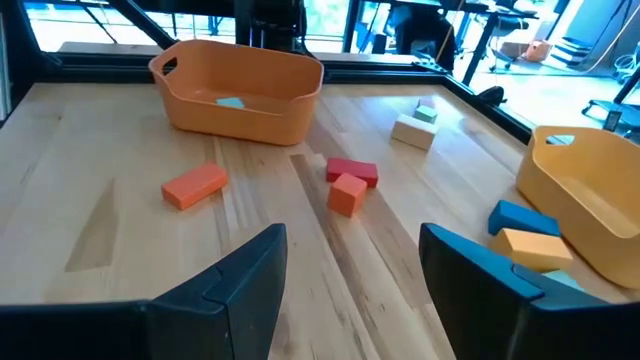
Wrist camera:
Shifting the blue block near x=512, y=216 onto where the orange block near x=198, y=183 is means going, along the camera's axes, 32.4 centimetres to the left, 3.5 centimetres up and 1.3 centimetres back.
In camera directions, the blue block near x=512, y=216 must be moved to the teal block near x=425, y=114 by 4.0 centimetres to the left, 14.1 centimetres up and 17.0 centimetres forward.
